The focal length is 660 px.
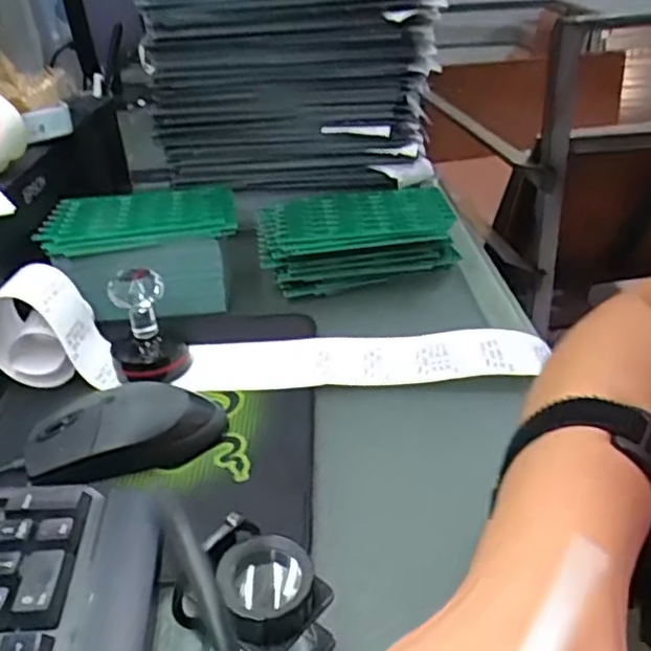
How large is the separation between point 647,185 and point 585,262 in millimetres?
202

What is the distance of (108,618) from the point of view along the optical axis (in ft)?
0.95

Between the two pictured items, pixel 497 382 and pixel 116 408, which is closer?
pixel 116 408

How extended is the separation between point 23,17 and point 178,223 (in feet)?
5.49

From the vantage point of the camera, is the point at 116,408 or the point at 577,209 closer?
the point at 116,408

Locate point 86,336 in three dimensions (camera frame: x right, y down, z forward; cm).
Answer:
(-17.3, 0.8, 47.9)

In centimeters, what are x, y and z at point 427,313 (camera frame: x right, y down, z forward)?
(8.7, -1.0, 56.6)

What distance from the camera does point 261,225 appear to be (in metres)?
0.61

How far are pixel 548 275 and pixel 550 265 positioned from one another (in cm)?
3.8

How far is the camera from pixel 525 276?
139.1cm

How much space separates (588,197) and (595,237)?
0.454 ft

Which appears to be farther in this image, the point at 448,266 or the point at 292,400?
the point at 448,266

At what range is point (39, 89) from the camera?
1.919 ft

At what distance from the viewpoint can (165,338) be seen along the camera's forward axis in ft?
1.55

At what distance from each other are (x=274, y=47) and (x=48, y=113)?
203 mm

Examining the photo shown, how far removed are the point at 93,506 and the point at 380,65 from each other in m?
0.45

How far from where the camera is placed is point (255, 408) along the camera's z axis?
43.0cm

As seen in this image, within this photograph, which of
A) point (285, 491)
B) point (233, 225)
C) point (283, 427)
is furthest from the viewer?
point (233, 225)

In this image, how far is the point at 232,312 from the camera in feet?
1.78

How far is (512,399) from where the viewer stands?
0.43m

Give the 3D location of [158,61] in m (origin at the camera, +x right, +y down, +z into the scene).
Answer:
(-0.152, -0.241, 0.605)

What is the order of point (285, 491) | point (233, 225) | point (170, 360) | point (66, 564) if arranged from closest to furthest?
point (66, 564) → point (285, 491) → point (170, 360) → point (233, 225)

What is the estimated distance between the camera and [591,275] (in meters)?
1.49
